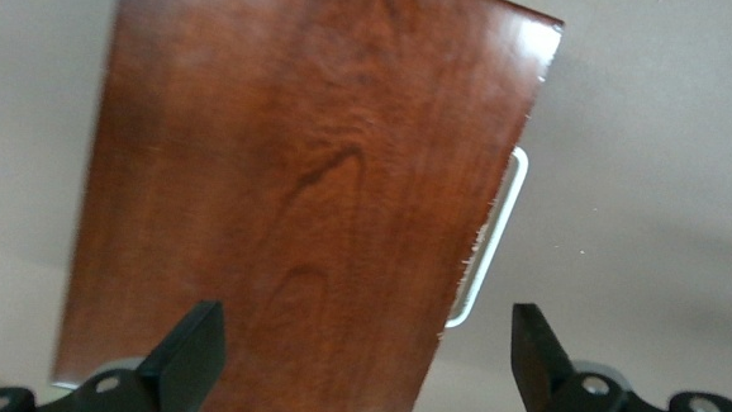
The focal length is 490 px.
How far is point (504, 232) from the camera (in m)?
0.568
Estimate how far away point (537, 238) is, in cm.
57.3
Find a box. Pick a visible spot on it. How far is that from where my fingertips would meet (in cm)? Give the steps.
Where the fingertips would meet: at (367, 328), depth ≈ 16.4 cm
Box: at (305, 188), depth ≈ 31.7 cm
Ahead = object depth - fingertip depth = 31.7 - 16.4 = 15.3 cm
Right of the fingertips ≈ -4.9 cm
Down from the fingertips ≈ -3.3 cm
Total distance = √(ahead² + right² + down²) = √(15.3² + (-4.9)² + (-3.3)²) = 16.4 cm
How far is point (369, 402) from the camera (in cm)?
36.0
